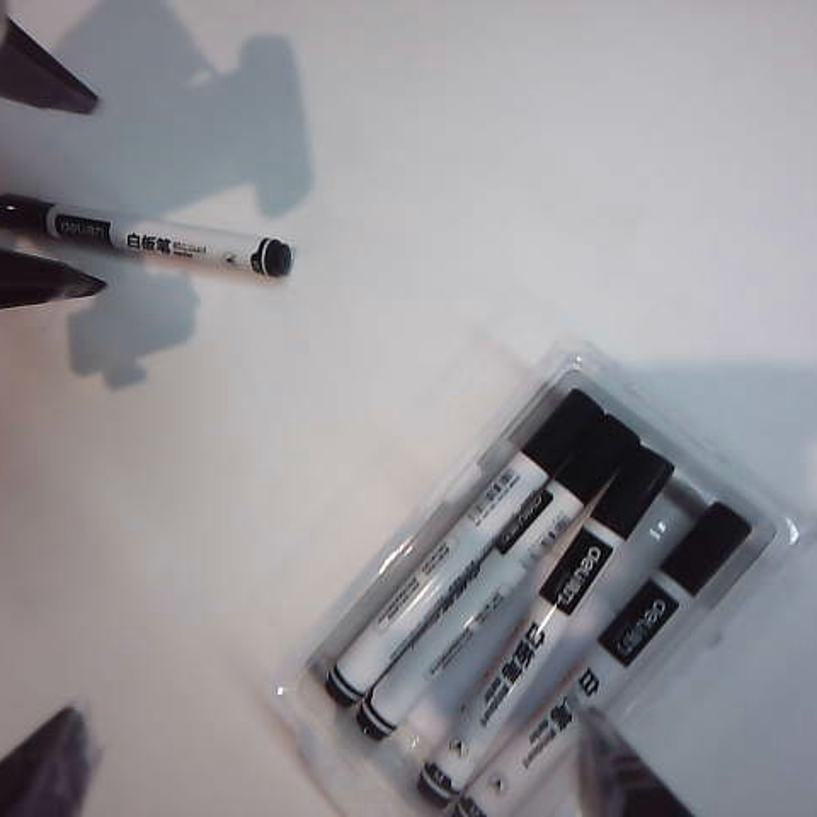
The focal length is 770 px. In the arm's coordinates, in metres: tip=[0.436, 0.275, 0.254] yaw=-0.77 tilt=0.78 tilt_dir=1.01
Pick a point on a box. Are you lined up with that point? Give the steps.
Box: at (668, 508)
Where the gripper would land, going straight down: (485, 619)
Error right in the picture ≈ 0.064 m
Error up in the picture ≈ 0.040 m
Picture right, in the arm's axes = (cos(yaw), sin(yaw)) = (cos(-0.77), sin(-0.77)) = (0.718, -0.696)
Picture up, in the arm's axes = (-sin(yaw), cos(yaw)) = (0.696, 0.718)
Move = error right × picture right + error up × picture up = 0.064 × (0.718, -0.696) + 0.040 × (0.696, 0.718) = (0.074, -0.016) m
New position = tip + move = (0.436, 0.275) + (0.074, -0.016) = (0.510, 0.259) m
Distance to move = √(0.074² + (-0.016)²) = 0.076 m
Lined up (within 0.02 m)? 0.076 ≥ 0.02, so no
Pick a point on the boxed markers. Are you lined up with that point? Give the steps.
Boxed markers: at (502, 579)
Where the gripper would land, going straight down: (485, 619)
Error right in the picture ≈ 0.007 m
Error up in the picture ≈ 0.013 m
Picture right, in the arm's axes = (cos(yaw), sin(yaw)) = (cos(-0.77), sin(-0.77)) = (0.718, -0.696)
Picture up, in the arm's axes = (-sin(yaw), cos(yaw)) = (0.696, 0.718)
Move = error right × picture right + error up × picture up = 0.007 × (0.718, -0.696) + 0.013 × (0.696, 0.718) = (0.014, 0.004) m
New position = tip + move = (0.436, 0.275) + (0.014, 0.004) = (0.450, 0.279) m
Distance to move = √(0.014² + 0.004²) = 0.015 m
Lined up (within 0.02 m)? 0.015 < 0.02, so yes
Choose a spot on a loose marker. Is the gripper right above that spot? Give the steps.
Loose marker: at (138, 240)
Where the gripper would land, going straight down: (485, 619)
Error right in the picture ≈ -0.150 m
Error up in the picture ≈ 0.153 m
Picture right, in the arm's axes = (cos(yaw), sin(yaw)) = (cos(-0.77), sin(-0.77)) = (0.718, -0.696)
Picture up, in the arm's axes = (-sin(yaw), cos(yaw)) = (0.696, 0.718)
Move = error right × picture right + error up × picture up = -0.150 × (0.718, -0.696) + 0.153 × (0.696, 0.718) = (-0.001, 0.214) m
New position = tip + move = (0.436, 0.275) + (-0.001, 0.214) = (0.435, 0.489) m
Distance to move = √((-0.001)² + 0.214²) = 0.214 m
Lined up (within 0.02 m)? 0.214 ≥ 0.02, so no
